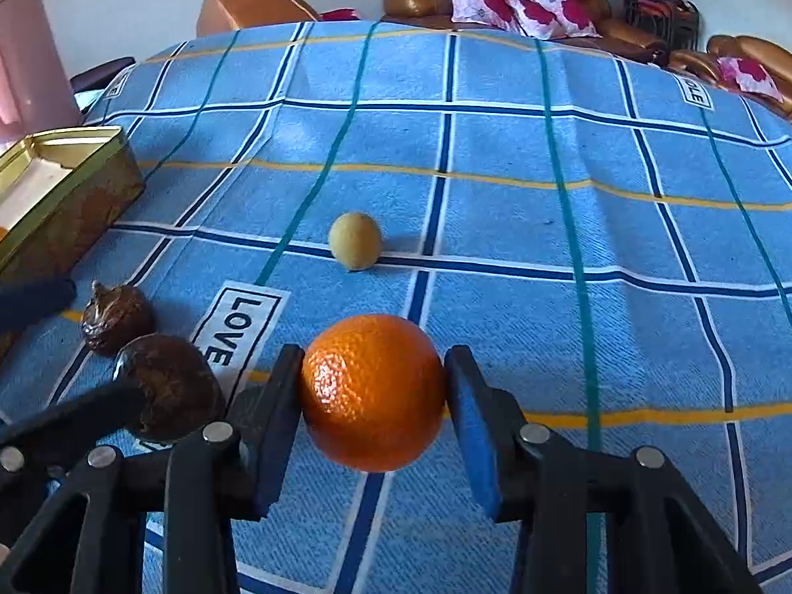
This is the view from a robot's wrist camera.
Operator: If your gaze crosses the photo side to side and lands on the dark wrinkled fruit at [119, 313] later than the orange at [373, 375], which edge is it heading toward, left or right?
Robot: left
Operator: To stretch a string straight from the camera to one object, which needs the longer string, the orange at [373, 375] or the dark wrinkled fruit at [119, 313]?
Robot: the dark wrinkled fruit
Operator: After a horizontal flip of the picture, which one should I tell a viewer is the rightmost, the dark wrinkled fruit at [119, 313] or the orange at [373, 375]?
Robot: the dark wrinkled fruit
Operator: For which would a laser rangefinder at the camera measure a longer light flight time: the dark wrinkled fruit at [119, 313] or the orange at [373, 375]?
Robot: the dark wrinkled fruit
